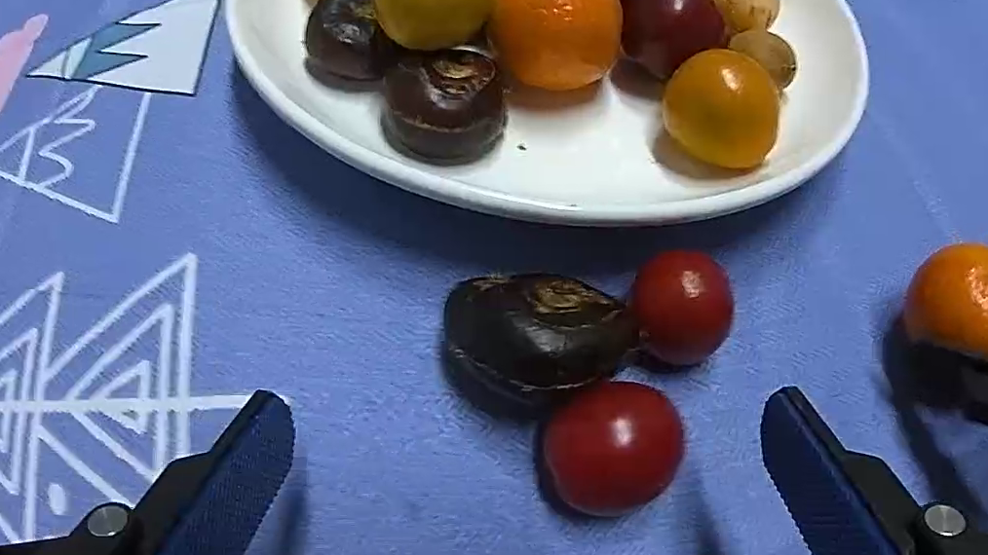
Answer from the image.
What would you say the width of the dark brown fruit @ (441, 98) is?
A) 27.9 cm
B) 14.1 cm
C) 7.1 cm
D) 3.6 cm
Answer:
D) 3.6 cm
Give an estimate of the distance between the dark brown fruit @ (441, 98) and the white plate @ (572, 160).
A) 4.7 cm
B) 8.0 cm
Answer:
A) 4.7 cm
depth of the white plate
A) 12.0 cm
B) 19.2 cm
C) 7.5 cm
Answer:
B) 19.2 cm
